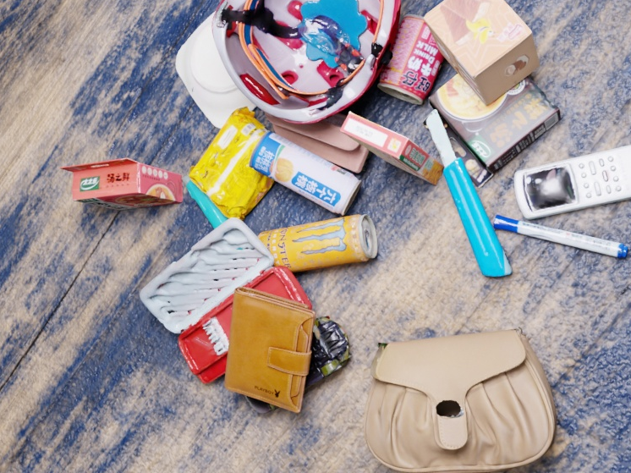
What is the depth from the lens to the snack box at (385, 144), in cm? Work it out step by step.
Opposite edges: (343, 122), (441, 172)
Physical size parallel to the image plane ≈ 12.7 cm
Size in pixels = √((441 − 343)² + (172 − 122)²) = 110 px
Focal length ≈ 780 px
Depth = focal length × physical size / size in pixels = 780 × 12.7 / 110 = 90.1 cm
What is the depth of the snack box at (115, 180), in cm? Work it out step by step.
Opposite edges: (71, 186), (181, 180)
Physical size parallel to the image plane ≈ 15.1 cm
Size in pixels = √((181 − 71)² + (186 − 180)²) = 110 px
Depth = focal length × physical size / size in pixels = 780 × 15.1 / 110 = 107.1 cm
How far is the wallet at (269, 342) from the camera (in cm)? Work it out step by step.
Opposite edges: (277, 296), (264, 402)
Physical size parallel to the image plane ≈ 12.7 cm
Size in pixels = √((277 − 264)² + (402 − 296)²) = 107 px
Depth = focal length × physical size / size in pixels = 780 × 12.7 / 107 = 92.6 cm
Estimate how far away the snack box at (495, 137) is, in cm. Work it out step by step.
Opposite edges: (454, 153), (537, 85)
Physical size parallel to the image plane ≈ 12.5 cm
Size in pixels = √((537 − 454)² + (153 − 85)²) = 107 px
Depth = focal length × physical size / size in pixels = 780 × 12.5 / 107 = 91.1 cm
